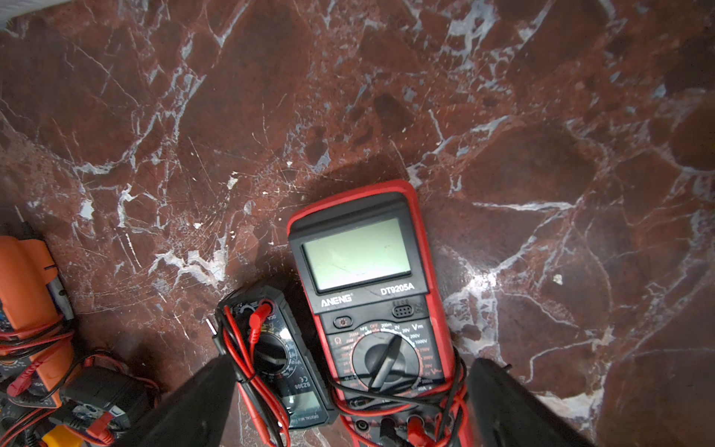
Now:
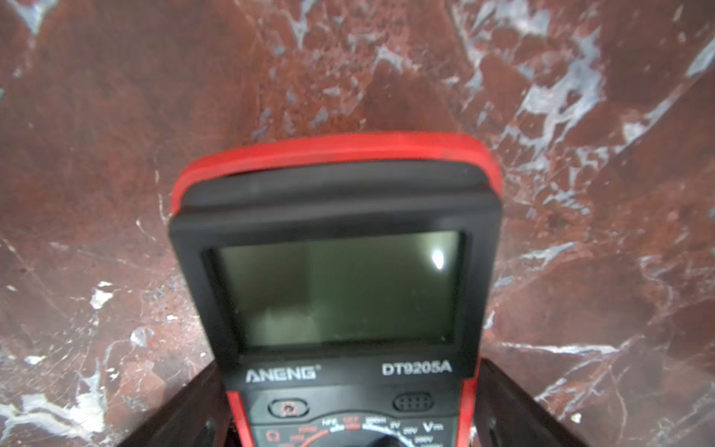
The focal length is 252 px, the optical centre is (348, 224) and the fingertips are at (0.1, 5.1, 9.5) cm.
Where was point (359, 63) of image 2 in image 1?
[356, 30]
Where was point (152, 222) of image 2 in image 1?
[259, 133]
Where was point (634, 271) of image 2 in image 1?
[563, 133]
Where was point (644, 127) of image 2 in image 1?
[533, 29]
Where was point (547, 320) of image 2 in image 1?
[504, 181]
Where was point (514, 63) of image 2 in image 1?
[438, 11]
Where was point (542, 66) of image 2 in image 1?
[455, 9]
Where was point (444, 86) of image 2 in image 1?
[401, 32]
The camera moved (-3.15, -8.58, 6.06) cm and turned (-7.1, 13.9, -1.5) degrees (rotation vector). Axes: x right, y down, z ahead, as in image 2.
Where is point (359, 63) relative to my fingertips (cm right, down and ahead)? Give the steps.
Same point in image 1: (356, 30)
Lens distortion: small, but non-square pixels can throw off triangulation
Depth by eye: about 7.8 cm
Right of the camera: about 0.3 cm
Down from the camera: about -4.7 cm
Offset = (right, down, depth) - fingertips = (0.3, -4.7, 7.8) - (0.1, 5.1, 9.5) = (0.2, -9.8, -1.7) cm
Between the fingers? no
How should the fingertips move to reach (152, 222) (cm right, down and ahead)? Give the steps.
Same point in image 1: (259, 133)
Lens distortion: small, but non-square pixels can throw off triangulation
Depth by eye: about 9.4 cm
Right of the camera = (x - centre x) * depth / focal length = (152 - 348) * 9.4 / 252 = -7.3 cm
Down from the camera = (y - centre y) * depth / focal length = (222 - 224) * 9.4 / 252 = -0.1 cm
Offset = (right, down, depth) - fingertips = (-7.3, -0.1, 9.4) - (0.1, 5.1, 9.5) = (-7.4, -5.2, -0.1) cm
Between the fingers? no
